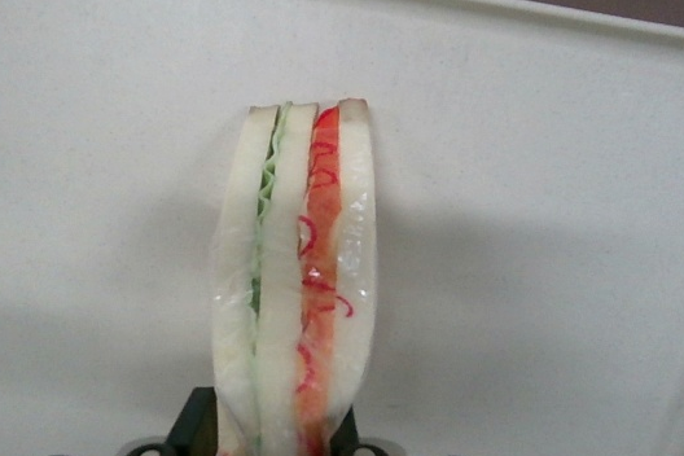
fingertip aim correction toward the sandwich @ x=296, y=311	right by 8 mm and up by 41 mm
the sandwich @ x=296, y=311 distance from lens	136 mm
